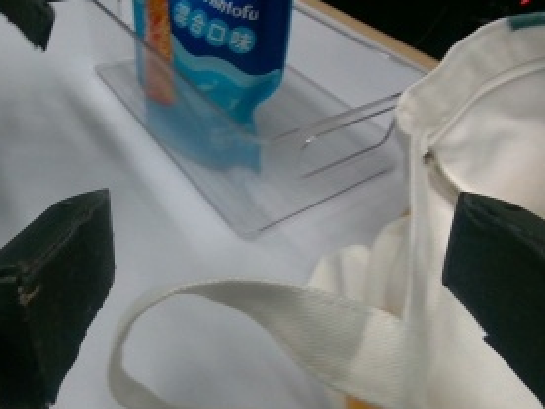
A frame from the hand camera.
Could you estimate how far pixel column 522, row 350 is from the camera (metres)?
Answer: 0.08 m or so.
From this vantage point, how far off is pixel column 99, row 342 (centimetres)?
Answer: Estimated at 21 cm.
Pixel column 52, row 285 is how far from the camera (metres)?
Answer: Roughly 0.07 m from the viewpoint.
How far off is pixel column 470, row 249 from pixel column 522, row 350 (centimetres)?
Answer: Estimated: 2 cm.
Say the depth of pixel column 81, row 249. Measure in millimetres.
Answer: It's 75 mm away.
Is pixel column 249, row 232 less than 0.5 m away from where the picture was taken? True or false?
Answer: true
